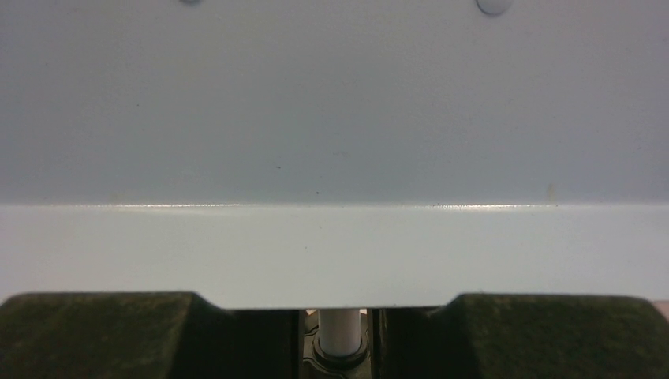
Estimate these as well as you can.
[request] How far would I have to move to get from the surface at x=87, y=345 to the surface at x=475, y=335 in a straight line? Report lengths in cm. Round it. Answer in a sentence.
[reply] distance from the surface at x=87, y=345 to the surface at x=475, y=335 is roughly 4 cm
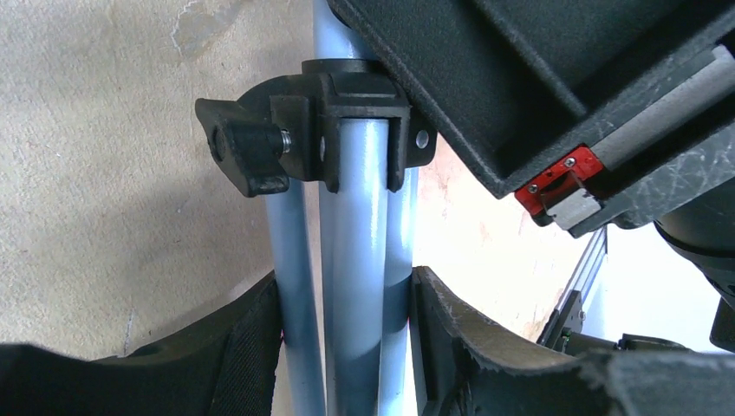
[request] How far would I have to move to get from the surface at x=677, y=273 to the surface at x=337, y=314 in a straight line? Report lengths in cm. Round it. Answer in a sentence.
[reply] distance from the surface at x=677, y=273 to the surface at x=337, y=314 is roughly 73 cm
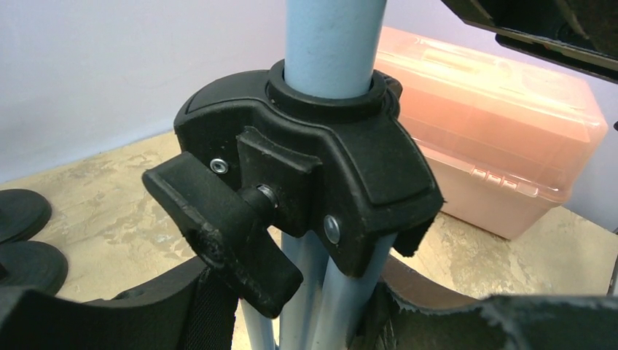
[request] How far would I have to move to get from the surface at x=218, y=300 to the surface at x=50, y=251 in a straight line? Report lengths in cm. Round it. Answer in a sentence.
[reply] distance from the surface at x=218, y=300 to the surface at x=50, y=251 is roughly 39 cm
